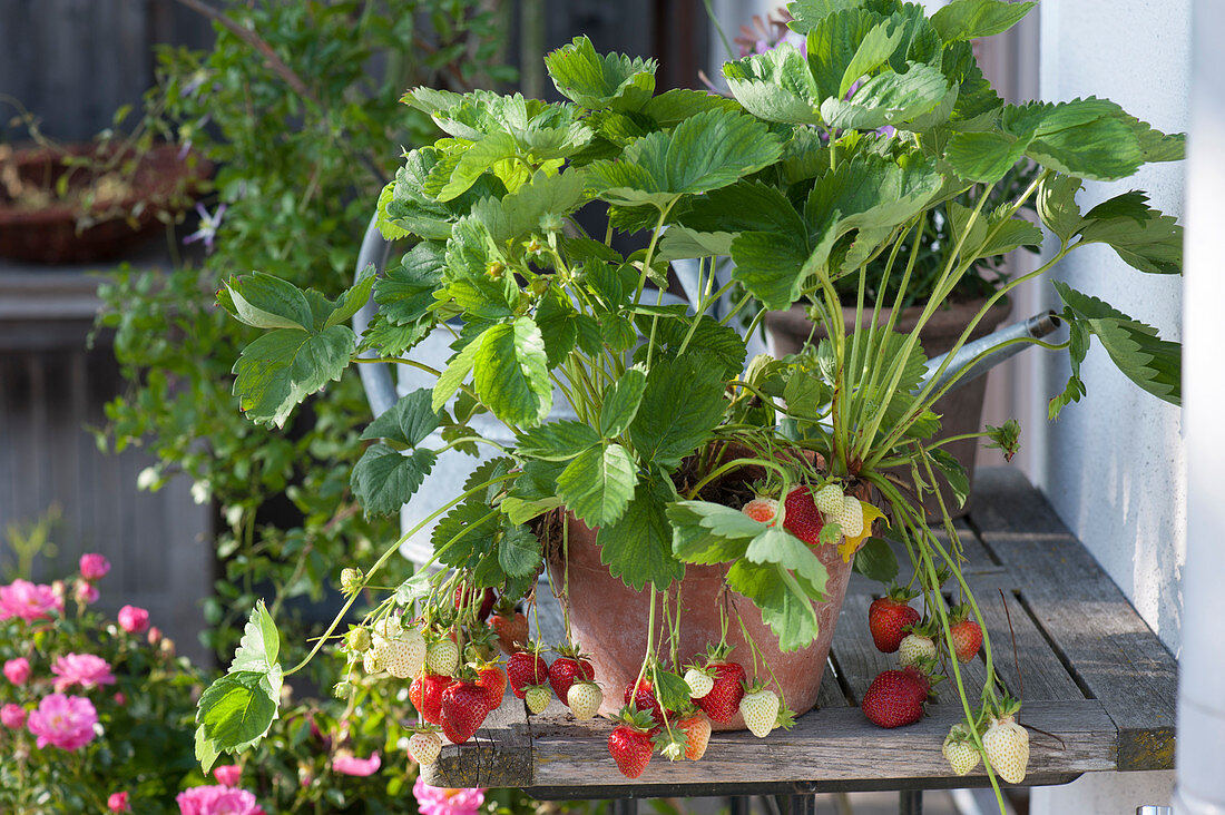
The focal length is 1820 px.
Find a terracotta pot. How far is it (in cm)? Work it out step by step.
Location: (698, 599)
Opposite edges: (564, 602), (829, 646)
Size in the image = √((829 - 564)² + (646 - 602)²) = 269 px
Physical size ≈ 15.9 cm
Depth = focal length · physical size / size in the image = 1820 · 15.9 / 269 = 107.6 cm
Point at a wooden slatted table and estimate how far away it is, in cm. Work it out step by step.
Location: (848, 750)
Opposite edges: (431, 781), (1148, 634)
Size in the image = √((1148 - 431)² + (781 - 634)²) = 732 px
Physical size ≈ 43.9 cm
Depth = focal length · physical size / size in the image = 1820 · 43.9 / 732 = 109.2 cm
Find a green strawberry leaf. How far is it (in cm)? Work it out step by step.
Location: (687, 159)
Opposite edges: (595, 186), (773, 135)
Size in the image = √((773 - 595)² + (186 - 135)²) = 185 px
Physical size ≈ 9.6 cm
Depth = focal length · physical size / size in the image = 1820 · 9.6 / 185 = 94.4 cm
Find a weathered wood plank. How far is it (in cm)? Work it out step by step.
Location: (822, 749)
Opposite edges: (538, 764), (1111, 739)
Size in the image = √((1111 - 538)² + (764 - 739)²) = 574 px
Physical size ≈ 33.4 cm
Depth = focal length · physical size / size in the image = 1820 · 33.4 / 574 = 105.9 cm
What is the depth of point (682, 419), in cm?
99.9
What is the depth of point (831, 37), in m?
0.977
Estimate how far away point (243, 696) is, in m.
1.012
